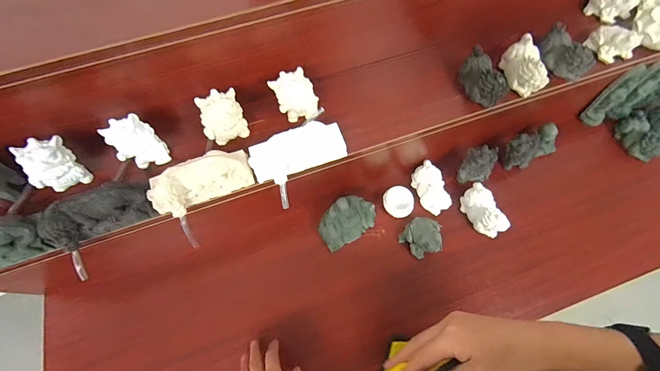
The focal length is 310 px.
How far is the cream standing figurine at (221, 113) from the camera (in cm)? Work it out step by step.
Opposite edges: (211, 88), (229, 141)
Physical size ~ 10.2 cm
Apparent size = sqrt((229 - 211)**2 + (141 - 88)**2) = 56 px
Distance from the camera = focal length * physical size / apparent size = 310 * 10.2 / 56 = 56.5 cm
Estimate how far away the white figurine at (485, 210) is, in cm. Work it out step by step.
Opposite edges: (472, 184), (506, 230)
Physical size ~ 12.9 cm
Apparent size = sqrt((506 - 472)**2 + (230 - 184)**2) = 57 px
Distance from the camera = focal length * physical size / apparent size = 310 * 12.9 / 57 = 70.2 cm
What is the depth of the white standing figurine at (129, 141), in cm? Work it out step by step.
Opposite edges: (109, 119), (148, 166)
Physical size ~ 10.9 cm
Apparent size = sqrt((148 - 109)**2 + (166 - 119)**2) = 61 px
Distance from the camera = focal length * physical size / apparent size = 310 * 10.9 / 61 = 55.4 cm
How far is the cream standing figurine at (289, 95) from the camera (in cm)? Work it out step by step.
Opposite edges: (283, 71), (306, 119)
Physical size ~ 10.1 cm
Apparent size = sqrt((306 - 283)**2 + (119 - 71)**2) = 53 px
Distance from the camera = focal length * physical size / apparent size = 310 * 10.1 / 53 = 59.1 cm
